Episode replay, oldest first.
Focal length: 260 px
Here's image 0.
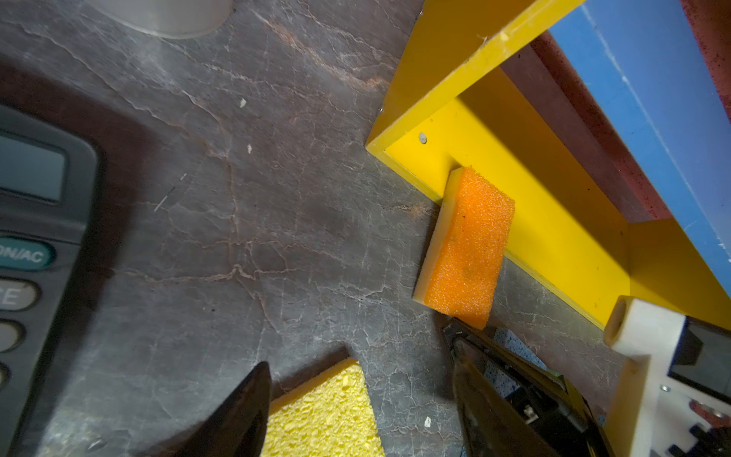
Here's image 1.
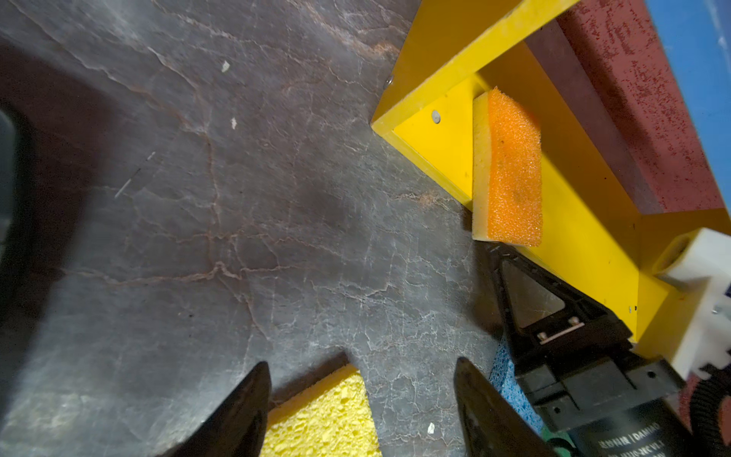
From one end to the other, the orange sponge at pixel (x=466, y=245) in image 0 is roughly 119mm.
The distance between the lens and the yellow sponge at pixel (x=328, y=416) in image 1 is 138mm.
